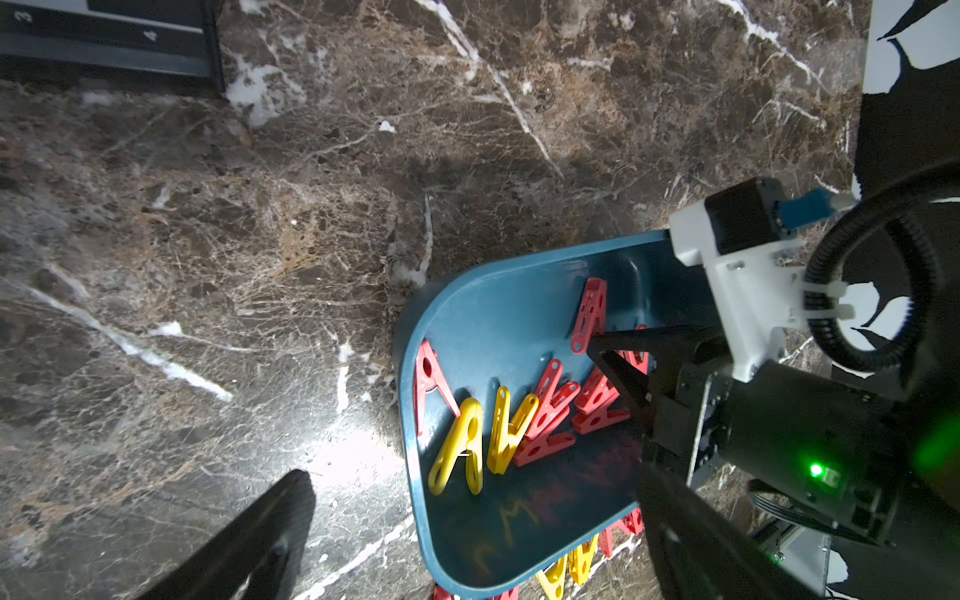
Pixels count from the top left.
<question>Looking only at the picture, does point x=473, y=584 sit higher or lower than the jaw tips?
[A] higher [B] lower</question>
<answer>B</answer>
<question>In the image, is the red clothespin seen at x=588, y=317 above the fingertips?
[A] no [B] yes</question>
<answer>B</answer>
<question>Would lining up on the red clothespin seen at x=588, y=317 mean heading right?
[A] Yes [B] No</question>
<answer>A</answer>
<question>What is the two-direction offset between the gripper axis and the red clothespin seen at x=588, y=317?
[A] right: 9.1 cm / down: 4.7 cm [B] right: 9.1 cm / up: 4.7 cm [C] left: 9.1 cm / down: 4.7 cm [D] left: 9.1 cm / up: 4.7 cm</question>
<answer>A</answer>
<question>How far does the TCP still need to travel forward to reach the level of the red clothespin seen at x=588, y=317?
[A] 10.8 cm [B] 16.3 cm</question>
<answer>B</answer>
